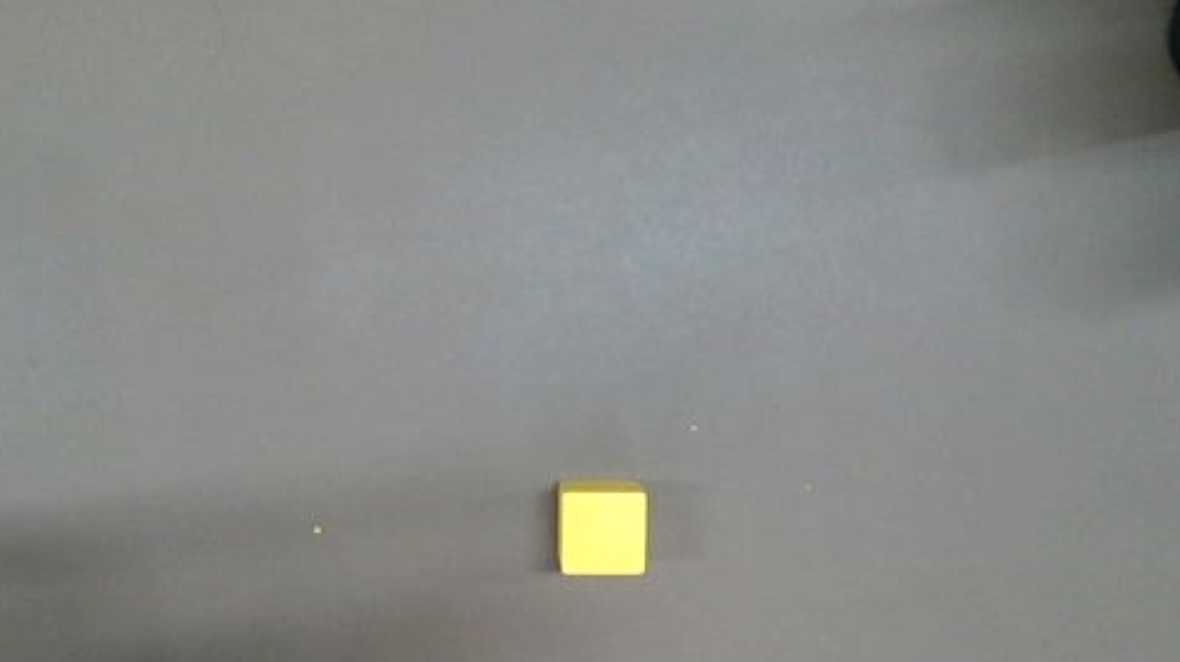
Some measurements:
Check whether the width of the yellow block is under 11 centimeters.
yes

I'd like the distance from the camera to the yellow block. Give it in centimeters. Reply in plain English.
Depth: 57.2 centimeters.

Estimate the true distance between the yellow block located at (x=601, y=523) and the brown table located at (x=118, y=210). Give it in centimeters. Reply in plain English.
34.9 centimeters

